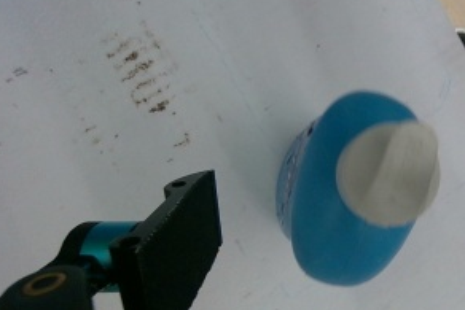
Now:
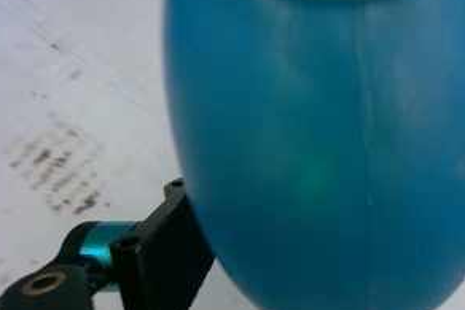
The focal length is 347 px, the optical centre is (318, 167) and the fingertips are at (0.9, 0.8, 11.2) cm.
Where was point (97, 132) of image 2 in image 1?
[175, 52]
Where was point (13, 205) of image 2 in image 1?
[106, 88]
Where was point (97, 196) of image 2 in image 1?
[168, 104]
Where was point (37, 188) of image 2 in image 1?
[124, 81]
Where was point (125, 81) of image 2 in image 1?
[205, 14]
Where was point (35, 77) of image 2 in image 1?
out of view
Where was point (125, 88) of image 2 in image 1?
[204, 20]
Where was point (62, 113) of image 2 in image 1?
[151, 24]
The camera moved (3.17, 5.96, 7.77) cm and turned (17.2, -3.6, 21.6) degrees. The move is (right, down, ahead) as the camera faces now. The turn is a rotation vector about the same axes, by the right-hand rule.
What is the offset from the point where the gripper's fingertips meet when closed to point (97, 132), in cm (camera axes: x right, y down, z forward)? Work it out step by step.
Same point in image 1: (175, 52)
Lens distortion: small
Without the rotation = (175, 52) rotated by (-17.2, 3.6, -21.6) degrees = (192, 212)
Disparity in x = 192 - 97 = 95 px
Pixels from centre = 192 - 318 = -126 px
Depth = (focal length * move right - pixels from centre * move ahead) / disparity = (347 * 3.17 - (-126) * 7.77) / 95 = (1099.99 - (-979.02)) / 95 = 2079.01 / 95 = 21.9 cm
Right of the camera ~ -14.1 cm
Down from the camera ~ -2.2 cm
Offset = (right, down, depth) - fingertips = (-14.1, -2.2, 21.9) - (0.9, 0.8, 11.2) = (-15.0, -3.0, 10.7) cm
Would the fingertips close on that exact spot? no
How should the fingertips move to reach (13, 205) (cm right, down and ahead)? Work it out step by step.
Same point in image 1: (106, 88)
Lens distortion: small
Without the rotation = (106, 88) rotated by (-17.2, 3.6, -21.6) degrees = (138, 269)
Disparity in x = 138 - 13 = 125 px
Pixels from centre = 138 - 318 = -180 px
Depth = (focal length * move right - pixels from centre * move ahead) / disparity = (347 * 3.17 - (-180) * 7.77) / 125 = (1099.99 - (-1398.6)) / 125 = 2498.59 / 125 = 20.0 cm
Right of the camera ~ -17.8 cm
Down from the camera ~ 2.2 cm
Offset = (right, down, depth) - fingertips = (-17.8, 2.2, 20.0) - (0.9, 0.8, 11.2) = (-18.7, 1.4, 8.8) cm
Would the fingertips close on that exact spot? no
